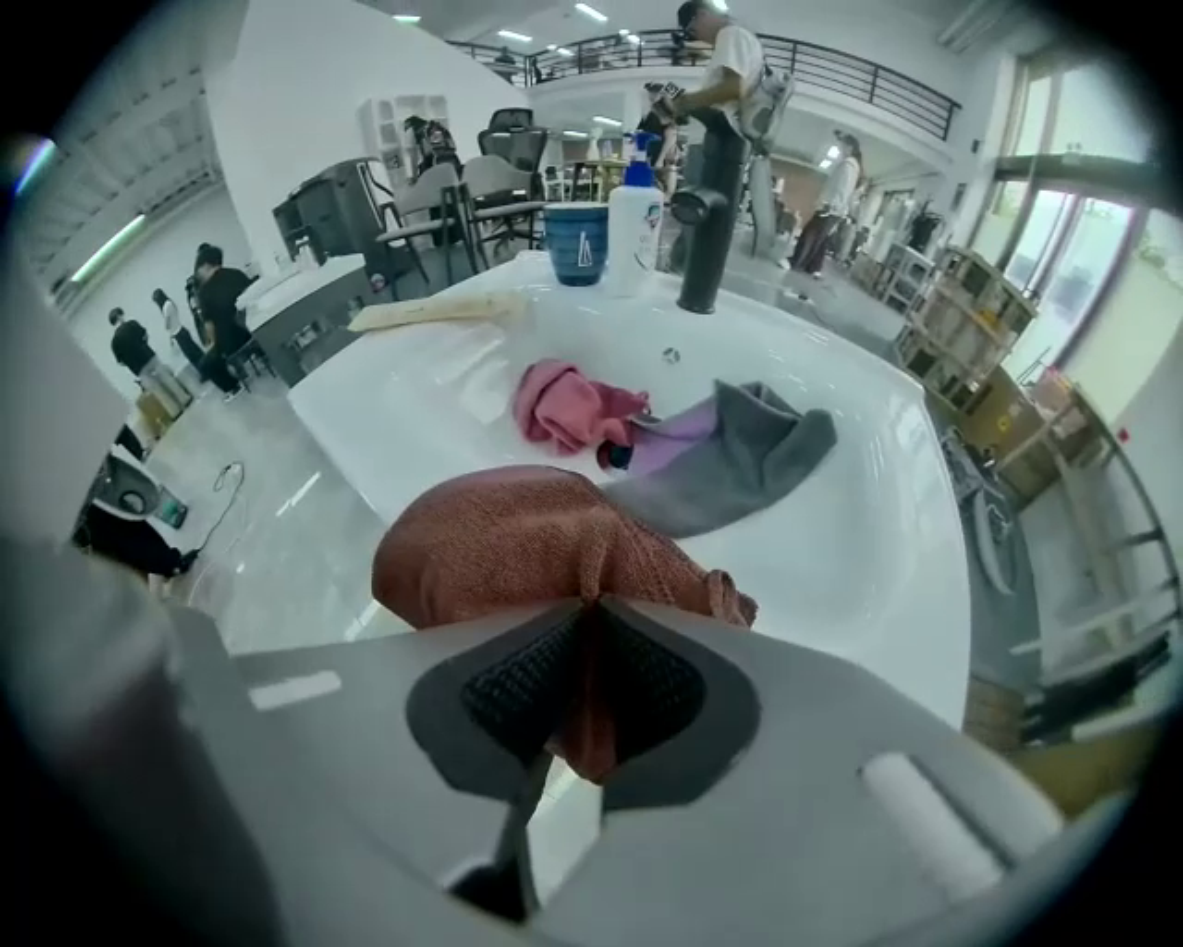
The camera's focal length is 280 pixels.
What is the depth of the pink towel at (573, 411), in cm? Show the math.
Real span ≈ 12.1 cm
Edge pixels: (518, 390), (628, 433)
Span in the image = √((628 - 518)² + (433 - 390)²) = 118 px
Depth = focal length · real span / span in the image = 280 · 12.1 / 118 = 28.7 cm
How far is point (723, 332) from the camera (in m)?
0.27
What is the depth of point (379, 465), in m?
0.17
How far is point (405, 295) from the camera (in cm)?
156.5
